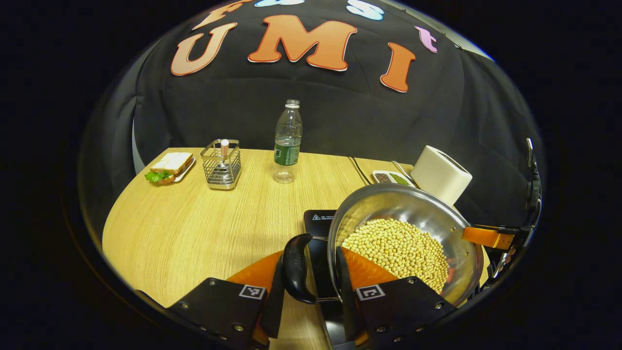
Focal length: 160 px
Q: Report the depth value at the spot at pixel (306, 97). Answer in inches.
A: 19.1 inches
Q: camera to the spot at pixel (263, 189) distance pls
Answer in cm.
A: 35.4 centimeters
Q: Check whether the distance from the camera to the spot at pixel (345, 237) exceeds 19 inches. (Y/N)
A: N
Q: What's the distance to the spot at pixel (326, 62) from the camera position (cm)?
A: 40.2 centimeters
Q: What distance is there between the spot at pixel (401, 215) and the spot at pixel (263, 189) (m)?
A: 0.303 meters
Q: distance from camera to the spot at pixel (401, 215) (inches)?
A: 9.5 inches
